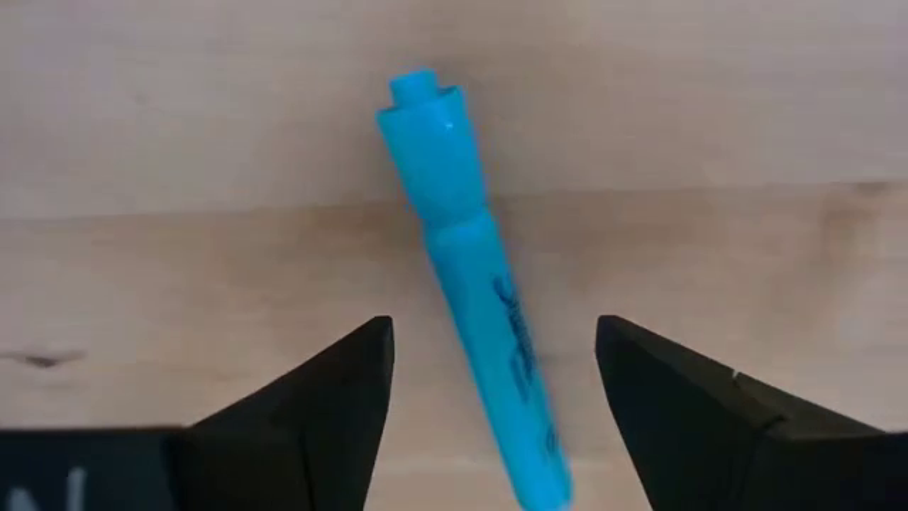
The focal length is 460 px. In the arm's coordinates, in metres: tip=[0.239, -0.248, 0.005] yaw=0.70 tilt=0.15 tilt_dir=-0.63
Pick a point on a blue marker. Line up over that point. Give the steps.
Blue marker: at (474, 307)
Where the gripper would land: (500, 339)
Offset right in the image ≈ -0.007 m
Offset up in the image ≈ 0.011 m
Image right, in the arm's axes = (cos(yaw), sin(yaw)) = (cos(0.70), sin(0.70)) = (0.765, 0.644)
Image up, in the arm's axes = (-sin(yaw), cos(yaw)) = (-0.644, 0.765)
Move = offset right * image right + offset up * image up = -0.007 * (0.765, 0.644) + 0.011 * (-0.644, 0.765) = (-0.012, 0.004) m
Goal = tip + move = (0.239, -0.248) + (-0.012, 0.004) = (0.227, -0.244) m
Distance to move = sqrt((-0.012)^2 + 0.004^2) = 0.013 m
Already lined up (within 0.02 m)? 0.013 < 0.02, so yes
